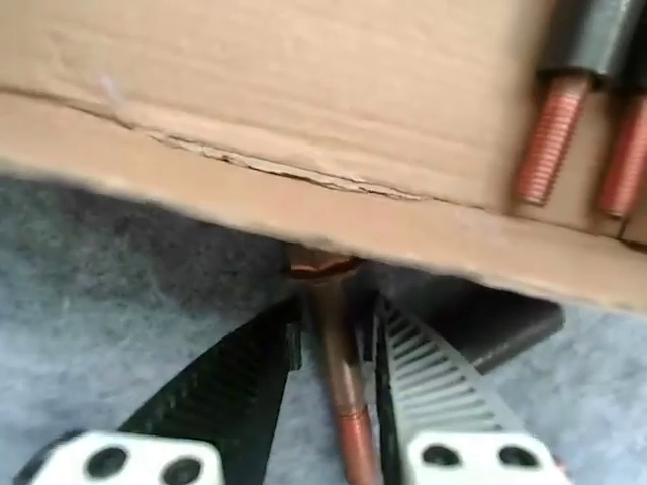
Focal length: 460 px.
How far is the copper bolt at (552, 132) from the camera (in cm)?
9.8
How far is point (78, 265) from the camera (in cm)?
9.8
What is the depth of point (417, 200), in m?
0.108
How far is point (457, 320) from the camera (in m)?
0.115
